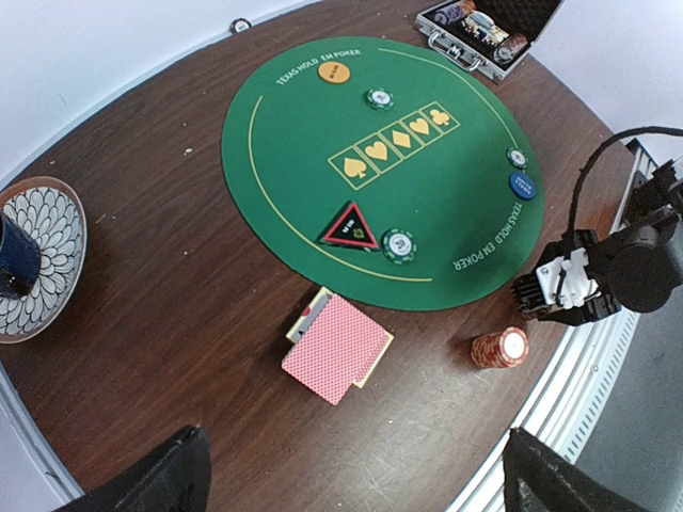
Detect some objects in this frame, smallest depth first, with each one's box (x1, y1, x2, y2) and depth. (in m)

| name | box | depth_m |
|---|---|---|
| red playing card | [282, 295, 386, 405] | 0.337 |
| stack of poker chips | [471, 327, 529, 369] | 0.342 |
| red playing card | [354, 325, 393, 387] | 0.358 |
| black triangular all-in button | [322, 203, 379, 251] | 0.406 |
| green poker chip | [382, 228, 417, 265] | 0.415 |
| green poker mat | [222, 37, 544, 311] | 0.482 |
| green poker chip | [365, 89, 394, 110] | 0.486 |
| blue round button | [509, 172, 537, 201] | 0.495 |
| orange round button | [318, 62, 351, 84] | 0.500 |
| green poker chip | [507, 148, 527, 170] | 0.514 |
| stack of poker chips | [493, 33, 528, 64] | 0.598 |

